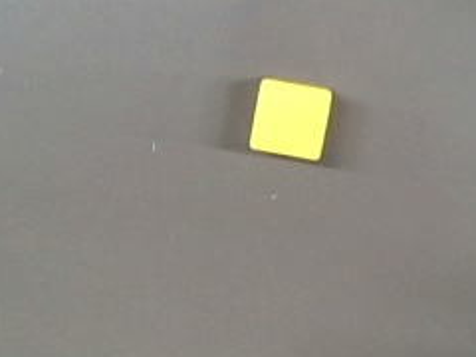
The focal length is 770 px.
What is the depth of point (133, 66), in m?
0.579
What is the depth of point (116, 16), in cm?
57.4
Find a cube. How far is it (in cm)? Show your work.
Location: (292, 121)
Endpoints: (284, 155), (298, 83)
Apparent size = sqrt((298 - 284)^2 + (155 - 83)^2) = 73 px
Physical size ≈ 5.1 cm
Depth = focal length * physical size / apparent size = 770 * 5.1 / 73 = 53.8 cm
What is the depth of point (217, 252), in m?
0.595
